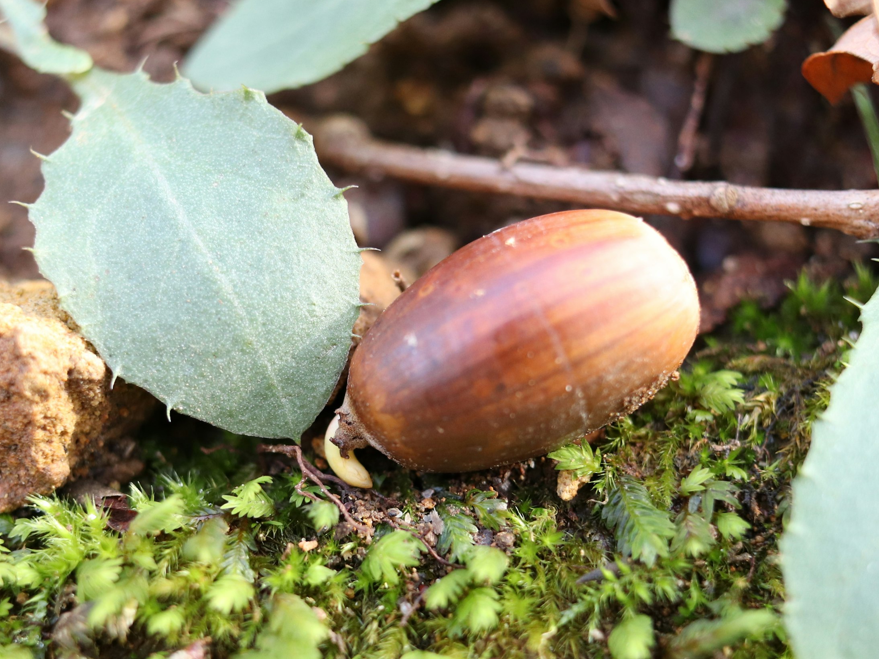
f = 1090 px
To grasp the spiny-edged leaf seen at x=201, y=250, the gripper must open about 0.016m.
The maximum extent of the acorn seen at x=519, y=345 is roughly 0.020m.
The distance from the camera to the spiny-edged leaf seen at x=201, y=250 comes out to 0.061m.
